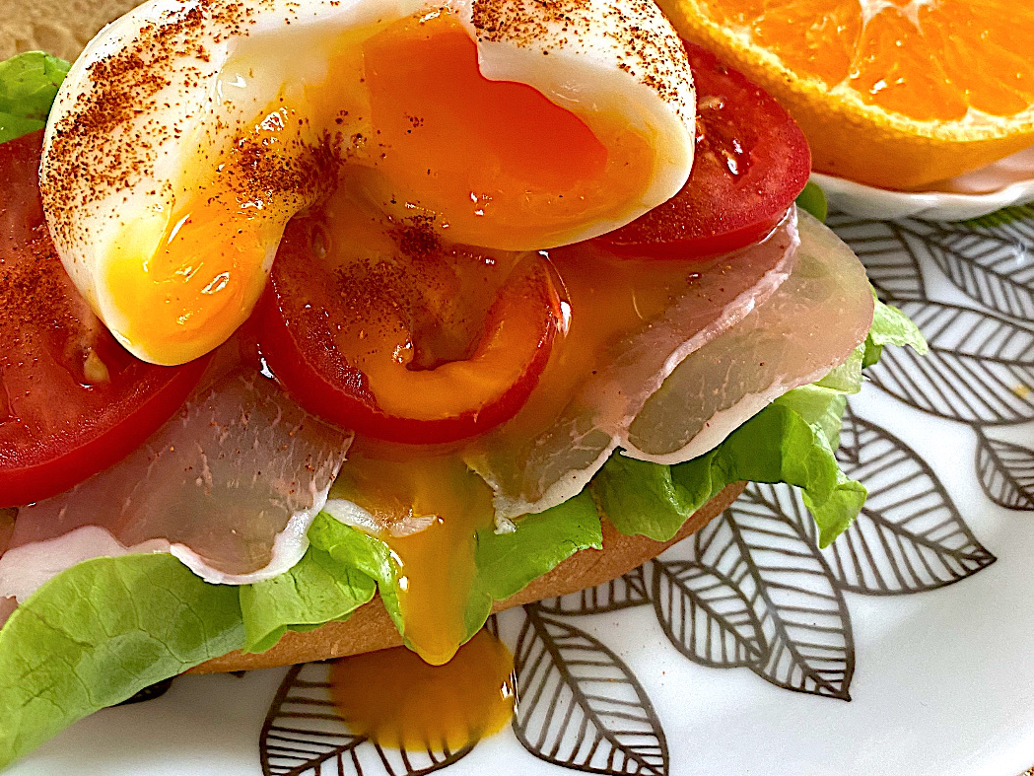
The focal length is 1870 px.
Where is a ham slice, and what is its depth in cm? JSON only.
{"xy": [194, 491], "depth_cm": 22.8}
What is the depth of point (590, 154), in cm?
23.8
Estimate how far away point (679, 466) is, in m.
0.25
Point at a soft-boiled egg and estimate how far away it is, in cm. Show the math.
Pixel: (357, 111)
Opposite edges: (41, 190), (682, 57)
Apparent size = √((682 − 41)² + (190 − 57)²) = 655 px
Real size ≈ 8.3 cm
Distance from the camera = focal length × real size ÷ apparent size = 1870 × 8.3 ÷ 655 = 23.7 cm
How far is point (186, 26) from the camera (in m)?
0.24
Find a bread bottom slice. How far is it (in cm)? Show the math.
Pixel: (539, 590)
Opposite edges: (194, 673), (736, 496)
Apparent size = √((736 − 194)² + (673 − 496)²) = 570 px
Real size ≈ 7.4 cm
Distance from the camera = focal length × real size ÷ apparent size = 1870 × 7.4 ÷ 570 = 24.3 cm
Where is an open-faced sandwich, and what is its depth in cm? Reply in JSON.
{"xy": [340, 326], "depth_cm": 23.6}
